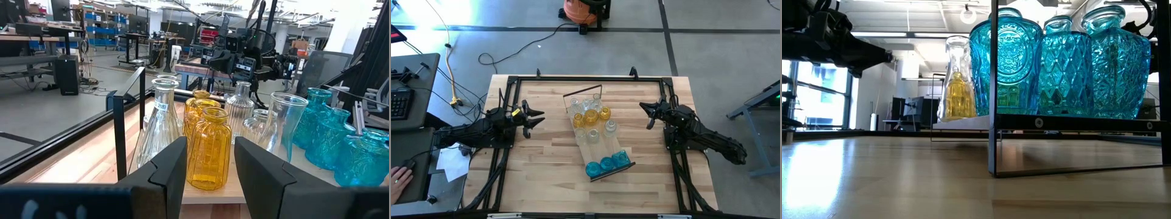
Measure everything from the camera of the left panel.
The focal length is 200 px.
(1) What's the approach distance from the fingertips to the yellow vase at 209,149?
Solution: 0.138 m
